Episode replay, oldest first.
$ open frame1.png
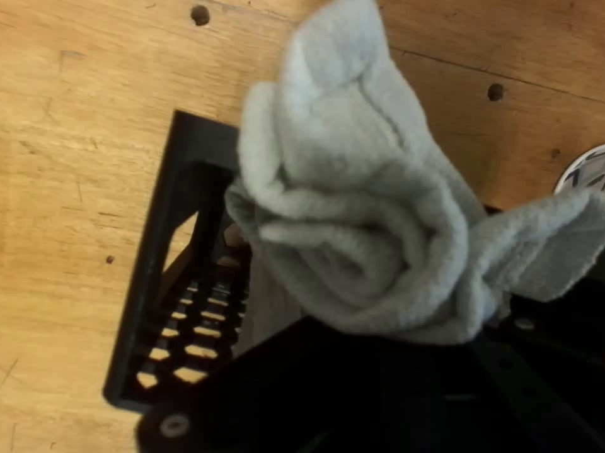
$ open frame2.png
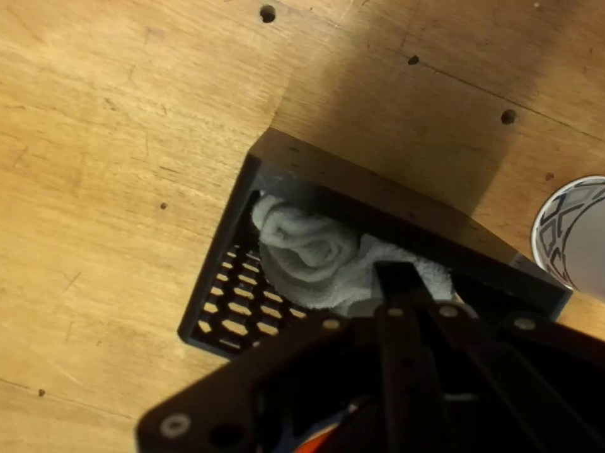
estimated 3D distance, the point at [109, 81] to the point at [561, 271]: 0.302 m
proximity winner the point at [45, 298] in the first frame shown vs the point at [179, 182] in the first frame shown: The point at [179, 182] in the first frame shown
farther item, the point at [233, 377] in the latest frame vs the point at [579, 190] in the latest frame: The point at [579, 190] in the latest frame
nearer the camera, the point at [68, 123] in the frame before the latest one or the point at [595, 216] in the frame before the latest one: The point at [595, 216] in the frame before the latest one
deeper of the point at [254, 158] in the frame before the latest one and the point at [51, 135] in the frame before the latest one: The point at [51, 135] in the frame before the latest one
